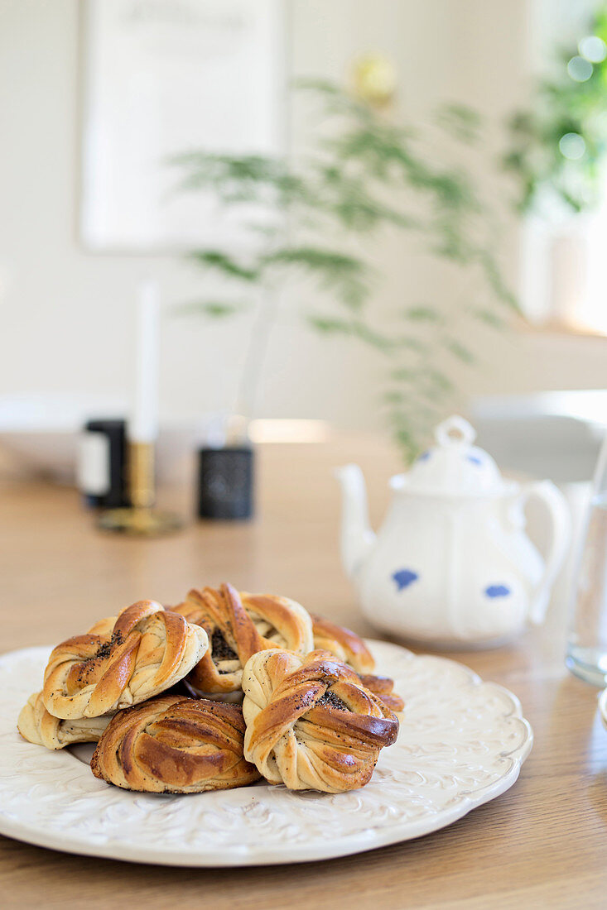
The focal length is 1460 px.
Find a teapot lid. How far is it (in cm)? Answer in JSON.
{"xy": [454, 465], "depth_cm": 129.8}
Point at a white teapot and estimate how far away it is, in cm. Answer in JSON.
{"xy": [451, 546], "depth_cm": 127.5}
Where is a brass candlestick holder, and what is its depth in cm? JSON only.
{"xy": [141, 500], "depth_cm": 176.1}
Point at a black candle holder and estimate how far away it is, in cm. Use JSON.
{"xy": [226, 482], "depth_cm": 178.0}
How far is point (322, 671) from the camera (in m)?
0.980
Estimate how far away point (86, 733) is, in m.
1.013
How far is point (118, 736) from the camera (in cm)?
97.6
